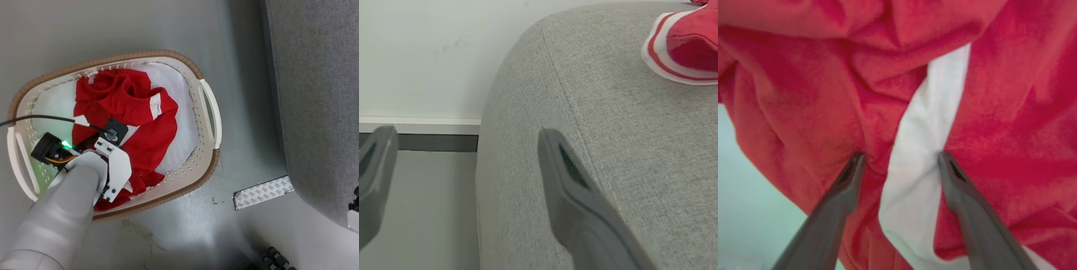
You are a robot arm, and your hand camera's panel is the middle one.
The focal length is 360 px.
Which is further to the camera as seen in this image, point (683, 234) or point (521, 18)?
point (521, 18)

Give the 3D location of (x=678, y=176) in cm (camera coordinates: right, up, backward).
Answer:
(6.6, -2.0, -18.8)

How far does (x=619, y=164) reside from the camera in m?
0.20

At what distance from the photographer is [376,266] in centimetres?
45.0

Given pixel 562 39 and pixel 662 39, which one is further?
pixel 562 39

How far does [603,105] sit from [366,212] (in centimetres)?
17.8

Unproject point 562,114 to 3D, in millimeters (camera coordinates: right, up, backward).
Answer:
(15, 14, -241)

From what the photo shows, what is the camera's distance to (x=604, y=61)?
0.860 feet

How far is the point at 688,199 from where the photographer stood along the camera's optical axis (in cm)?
17.9

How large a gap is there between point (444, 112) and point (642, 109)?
1.355 feet

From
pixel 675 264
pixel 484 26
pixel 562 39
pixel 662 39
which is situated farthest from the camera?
pixel 484 26

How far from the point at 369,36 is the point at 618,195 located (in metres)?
0.42

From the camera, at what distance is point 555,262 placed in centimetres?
18.7

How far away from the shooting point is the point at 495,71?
0.54 meters

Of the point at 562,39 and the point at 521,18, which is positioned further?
the point at 521,18

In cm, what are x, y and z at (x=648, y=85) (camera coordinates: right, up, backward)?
(6.7, 3.2, -23.7)

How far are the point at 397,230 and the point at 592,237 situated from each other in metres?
0.48

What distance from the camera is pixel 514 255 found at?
22.3 centimetres

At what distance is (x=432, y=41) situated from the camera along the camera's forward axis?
48.3cm

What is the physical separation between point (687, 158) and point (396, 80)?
442 mm

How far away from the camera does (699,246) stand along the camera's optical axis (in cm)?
16.3

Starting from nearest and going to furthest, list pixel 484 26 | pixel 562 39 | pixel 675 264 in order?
pixel 675 264
pixel 562 39
pixel 484 26

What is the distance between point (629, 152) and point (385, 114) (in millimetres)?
459
